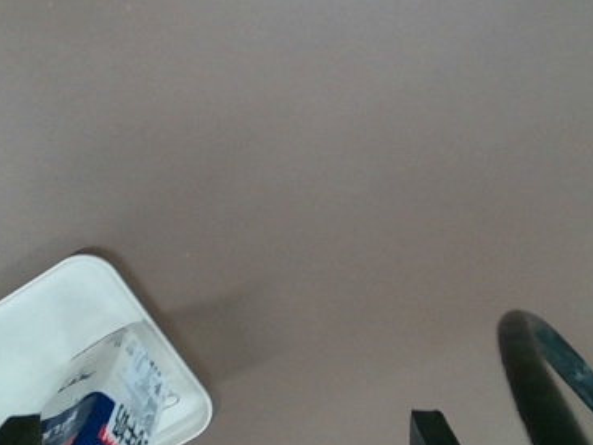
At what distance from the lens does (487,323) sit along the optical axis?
62.6 centimetres

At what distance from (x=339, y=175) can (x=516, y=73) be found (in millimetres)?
180

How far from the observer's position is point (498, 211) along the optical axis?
59.0cm

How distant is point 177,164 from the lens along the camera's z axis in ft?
1.803

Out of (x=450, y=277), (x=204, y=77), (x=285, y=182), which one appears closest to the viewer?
(x=204, y=77)

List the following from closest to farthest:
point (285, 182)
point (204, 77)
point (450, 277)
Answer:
point (204, 77) → point (285, 182) → point (450, 277)

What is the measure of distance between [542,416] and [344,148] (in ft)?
1.510

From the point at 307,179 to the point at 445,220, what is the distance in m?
0.137

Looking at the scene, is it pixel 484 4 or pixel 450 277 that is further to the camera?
pixel 450 277

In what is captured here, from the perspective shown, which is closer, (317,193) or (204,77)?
(204,77)

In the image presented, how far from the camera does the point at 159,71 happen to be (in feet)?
1.717

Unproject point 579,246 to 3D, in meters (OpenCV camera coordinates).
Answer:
(0.270, 0.023, 0.608)

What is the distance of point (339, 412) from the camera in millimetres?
643

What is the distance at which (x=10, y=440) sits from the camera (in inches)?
5.25

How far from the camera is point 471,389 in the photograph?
0.648m

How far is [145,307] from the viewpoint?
589 mm

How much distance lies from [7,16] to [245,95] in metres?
0.209

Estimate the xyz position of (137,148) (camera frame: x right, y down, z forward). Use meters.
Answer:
(-0.141, -0.065, 0.542)

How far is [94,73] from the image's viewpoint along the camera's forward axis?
0.519m

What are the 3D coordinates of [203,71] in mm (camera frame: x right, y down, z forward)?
(-80, -130, 527)

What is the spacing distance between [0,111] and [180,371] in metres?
0.292

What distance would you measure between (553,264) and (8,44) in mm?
536

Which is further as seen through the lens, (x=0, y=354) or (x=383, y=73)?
(x=0, y=354)
